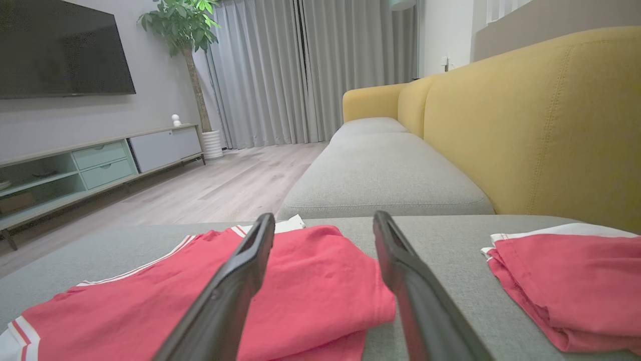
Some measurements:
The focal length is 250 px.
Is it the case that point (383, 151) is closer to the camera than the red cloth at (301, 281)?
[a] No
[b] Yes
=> a
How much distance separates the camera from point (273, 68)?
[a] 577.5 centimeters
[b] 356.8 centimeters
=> b
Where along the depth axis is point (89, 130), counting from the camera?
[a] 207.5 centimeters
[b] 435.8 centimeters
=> a
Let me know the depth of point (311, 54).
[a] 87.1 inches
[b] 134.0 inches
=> b
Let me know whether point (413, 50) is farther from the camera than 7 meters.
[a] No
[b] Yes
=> a
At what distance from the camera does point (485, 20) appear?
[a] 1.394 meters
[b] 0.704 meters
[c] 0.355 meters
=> a
